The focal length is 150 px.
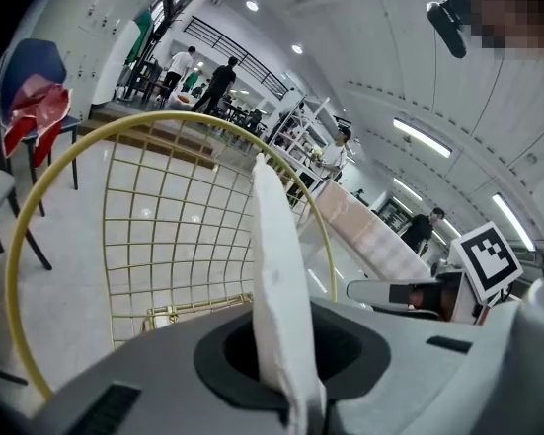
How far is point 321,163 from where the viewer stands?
229.9 centimetres

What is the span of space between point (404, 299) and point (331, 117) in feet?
10.439

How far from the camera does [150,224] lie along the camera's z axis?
2.666 ft

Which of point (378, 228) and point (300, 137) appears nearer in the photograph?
point (378, 228)

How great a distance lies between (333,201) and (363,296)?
0.653 meters

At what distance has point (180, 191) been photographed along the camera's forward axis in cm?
124.7

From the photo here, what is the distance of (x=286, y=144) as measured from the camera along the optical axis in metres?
2.782

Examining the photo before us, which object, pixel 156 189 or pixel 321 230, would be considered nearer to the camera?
pixel 321 230

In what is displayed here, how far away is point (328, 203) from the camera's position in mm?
750

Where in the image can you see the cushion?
(274,274)

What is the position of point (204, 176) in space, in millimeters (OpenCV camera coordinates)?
(-824, -510, 1751)

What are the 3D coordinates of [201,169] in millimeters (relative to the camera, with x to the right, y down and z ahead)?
(-917, -634, 1848)

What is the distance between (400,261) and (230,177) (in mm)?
2223

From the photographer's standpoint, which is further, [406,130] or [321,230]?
[406,130]

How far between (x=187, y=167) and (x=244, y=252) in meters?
1.297

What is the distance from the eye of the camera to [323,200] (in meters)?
0.770

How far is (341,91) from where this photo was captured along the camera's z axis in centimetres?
256.0

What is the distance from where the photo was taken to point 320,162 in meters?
2.294
